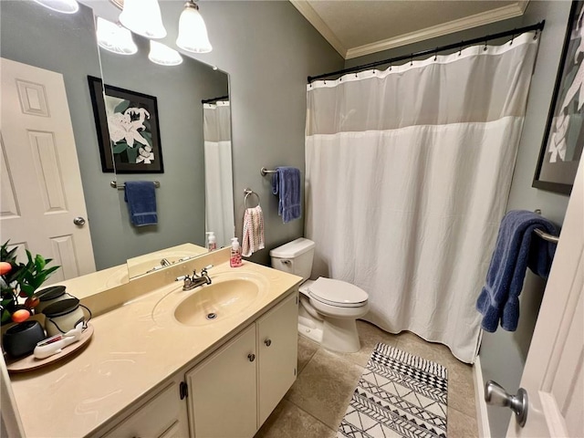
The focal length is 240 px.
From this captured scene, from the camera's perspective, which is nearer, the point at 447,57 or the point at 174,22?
the point at 174,22

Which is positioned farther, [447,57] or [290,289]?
[447,57]

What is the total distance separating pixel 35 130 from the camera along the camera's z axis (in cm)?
73

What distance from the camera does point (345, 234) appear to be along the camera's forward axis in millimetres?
2086

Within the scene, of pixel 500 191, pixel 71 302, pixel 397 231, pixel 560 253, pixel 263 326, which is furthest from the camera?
pixel 397 231

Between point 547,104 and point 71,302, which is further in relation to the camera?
point 547,104

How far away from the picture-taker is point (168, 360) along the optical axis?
709 mm

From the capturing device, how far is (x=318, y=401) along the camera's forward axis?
4.70 feet

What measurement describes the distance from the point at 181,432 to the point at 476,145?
2.08 metres

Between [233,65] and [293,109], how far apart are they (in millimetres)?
624

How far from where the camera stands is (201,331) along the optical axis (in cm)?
84

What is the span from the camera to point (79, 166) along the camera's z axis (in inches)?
33.5

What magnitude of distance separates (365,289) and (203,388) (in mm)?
1579

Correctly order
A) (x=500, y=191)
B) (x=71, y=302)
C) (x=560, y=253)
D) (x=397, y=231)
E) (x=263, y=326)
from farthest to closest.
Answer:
(x=397, y=231) → (x=500, y=191) → (x=263, y=326) → (x=71, y=302) → (x=560, y=253)

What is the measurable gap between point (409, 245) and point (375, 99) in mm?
1133

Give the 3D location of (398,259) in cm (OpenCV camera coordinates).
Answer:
(84, 32, 187)

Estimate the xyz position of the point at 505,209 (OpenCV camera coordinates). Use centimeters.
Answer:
(134, -6, 150)

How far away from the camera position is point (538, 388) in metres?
0.46

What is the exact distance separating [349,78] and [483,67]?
0.84 metres

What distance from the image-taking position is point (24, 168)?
71 centimetres

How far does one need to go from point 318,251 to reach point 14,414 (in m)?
2.04

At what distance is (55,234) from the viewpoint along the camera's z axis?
810 millimetres

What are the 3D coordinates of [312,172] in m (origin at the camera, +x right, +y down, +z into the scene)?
(0.18, -0.42, 2.14)
